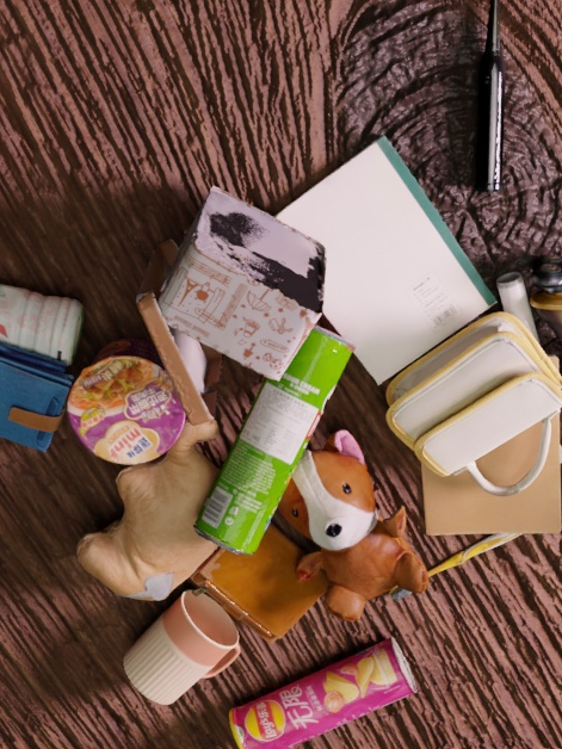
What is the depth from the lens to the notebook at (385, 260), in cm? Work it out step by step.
Edges: (320, 180), (434, 347)
Actual size parallel to the image plane: about 20.1 cm
Size in pixels = sqrt((434 - 320)^2 + (347 - 180)^2) = 202 px
Focal length: about 1090 px
Distance from the camera = focal length * actual size / size in pixels = 1090 * 20.1 / 202 = 108.5 cm
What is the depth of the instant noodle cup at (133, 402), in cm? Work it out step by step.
Edges: (102, 350), (165, 454)
Actual size parallel to the image plane: about 12.0 cm
Size in pixels = sqrt((165 - 102)^2 + (454 - 350)^2) = 122 px
Distance from the camera = focal length * actual size / size in pixels = 1090 * 12.0 / 122 = 107.2 cm
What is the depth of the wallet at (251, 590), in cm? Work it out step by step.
Edges: (219, 549), (294, 625)
Actual size parallel to the image plane: about 11.8 cm
Size in pixels = sqrt((294 - 219)^2 + (625 - 549)^2) = 107 px
Distance from the camera = focal length * actual size / size in pixels = 1090 * 11.8 / 107 = 120.2 cm
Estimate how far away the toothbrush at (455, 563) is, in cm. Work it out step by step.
Edges: (391, 598), (510, 533)
Actual size parallel to the image plane: about 15.3 cm
Size in pixels = sqrt((510 - 391)^2 + (598 - 533)^2) = 136 px
Distance from the camera = focal length * actual size / size in pixels = 1090 * 15.3 / 136 = 122.6 cm
